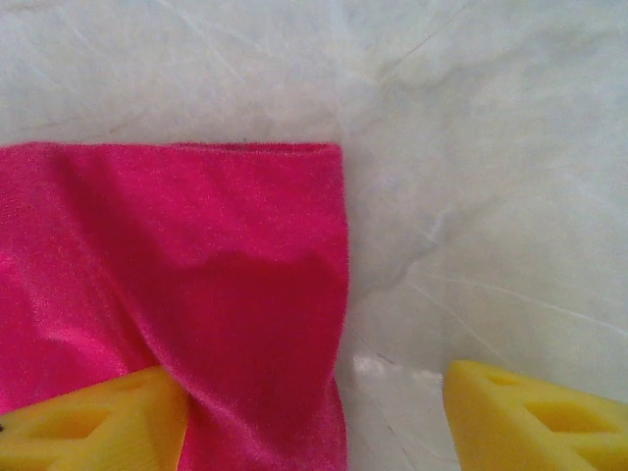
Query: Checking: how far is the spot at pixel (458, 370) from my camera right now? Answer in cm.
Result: The z-distance from the camera to the spot at pixel (458, 370) is 8.4 cm.
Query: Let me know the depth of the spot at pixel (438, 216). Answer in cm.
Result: The spot at pixel (438, 216) appears at a camera distance of 8.4 cm.
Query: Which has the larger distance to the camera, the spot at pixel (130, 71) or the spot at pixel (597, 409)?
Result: Of the spot at pixel (130, 71) and the spot at pixel (597, 409), the one farther from the camera is the spot at pixel (130, 71).
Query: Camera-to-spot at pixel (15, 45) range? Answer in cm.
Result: As far as I can tell, the spot at pixel (15, 45) is 9.4 cm from the camera.
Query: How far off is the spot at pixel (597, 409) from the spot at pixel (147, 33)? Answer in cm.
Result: Between the spot at pixel (147, 33) and the spot at pixel (597, 409), the distance is 11.6 cm.
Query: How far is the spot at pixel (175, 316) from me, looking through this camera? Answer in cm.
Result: Looking through the camera, the spot at pixel (175, 316) is about 8.6 cm away.
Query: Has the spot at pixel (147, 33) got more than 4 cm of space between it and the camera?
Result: Yes.
